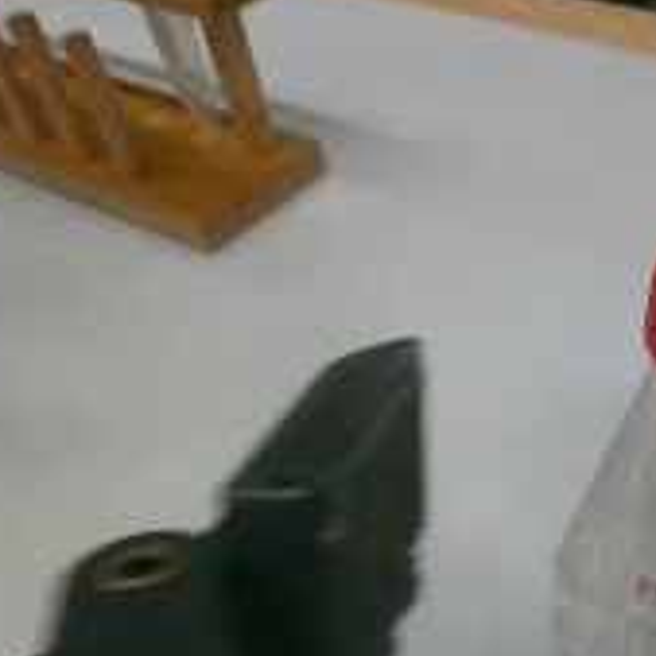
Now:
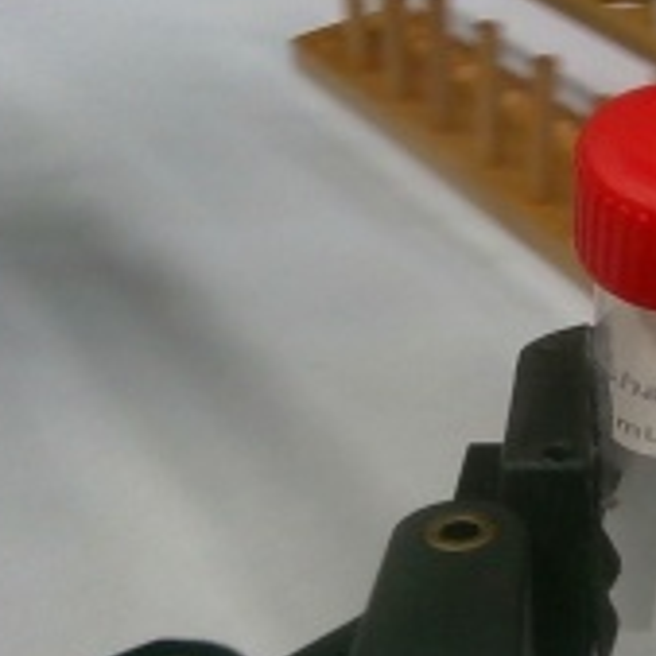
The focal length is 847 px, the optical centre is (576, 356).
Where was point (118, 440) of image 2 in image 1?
out of view
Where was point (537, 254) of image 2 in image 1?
[99, 210]
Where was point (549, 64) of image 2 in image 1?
[26, 20]
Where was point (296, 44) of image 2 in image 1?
out of view
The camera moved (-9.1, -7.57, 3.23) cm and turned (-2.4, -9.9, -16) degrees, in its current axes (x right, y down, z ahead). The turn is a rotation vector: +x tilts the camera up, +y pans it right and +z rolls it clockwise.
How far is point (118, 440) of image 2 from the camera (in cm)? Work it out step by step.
Same point in image 1: out of view, so can't triangulate
Depth by eye ≈ 25.6 cm
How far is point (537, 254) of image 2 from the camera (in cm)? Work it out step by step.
Same point in image 1: (99, 210)
Lens distortion: small
Corrected for the turn = (99, 210) rotated by (2.4, 9.9, 16) degrees = (329, 86)
Disparity in x = 329 - 537 = -208 px
Pixels from centre = 329 - 576 = -247 px
Depth = (focal length × move right - pixels from centre × move ahead) / disparity = (847 × (-9.1) - (-247) × 3.23) / (-208) = (-7707.7 - (-797.81)) / (-208) = -6909.89 / (-208) = 33.2 cm
